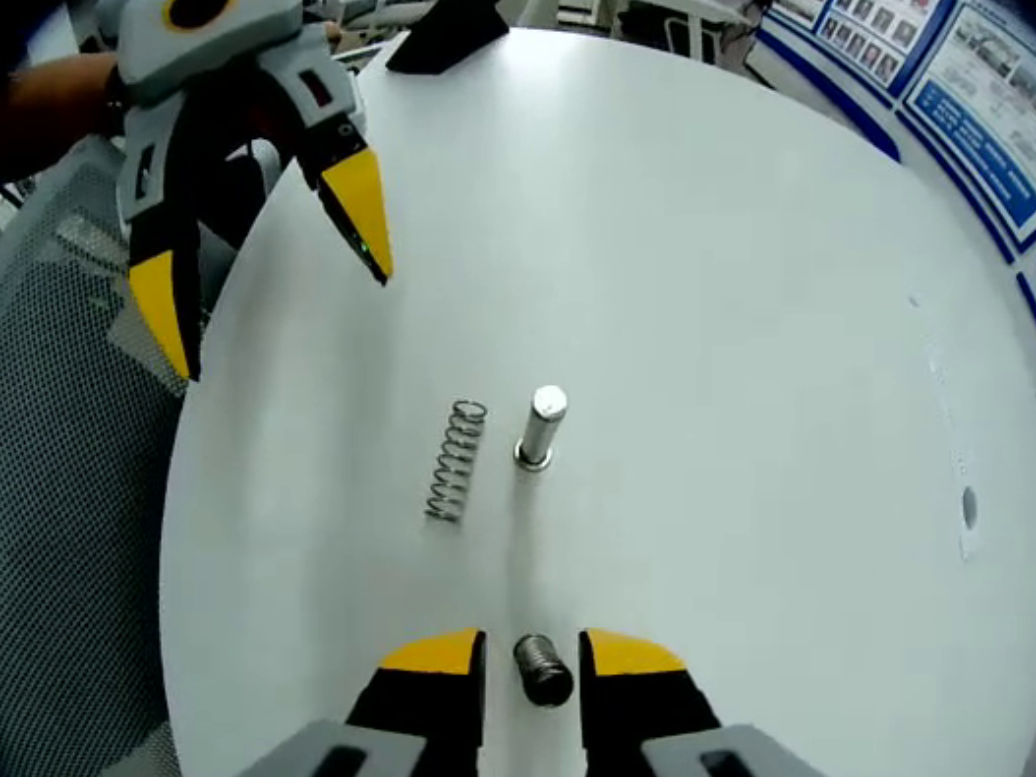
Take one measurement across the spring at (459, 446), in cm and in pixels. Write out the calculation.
Actual size ≈ 5.6 cm
Edge pixels: (442, 518), (471, 399)
Size in pixels = √((471 − 442)² + (518 − 399)²) = 122 px
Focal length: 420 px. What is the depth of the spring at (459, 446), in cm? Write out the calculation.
Distance = focal length × actual size ÷ size in pixels = 420 × 5.6 ÷ 122 = 19.3 cm
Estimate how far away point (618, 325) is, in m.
0.213
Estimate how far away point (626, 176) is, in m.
0.260
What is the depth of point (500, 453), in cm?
18.5
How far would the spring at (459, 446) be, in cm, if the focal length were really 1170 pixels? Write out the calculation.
Distance = focal length × actual size ÷ size in pixels = 1170 × 5.6 ÷ 122 = 53.7 cm
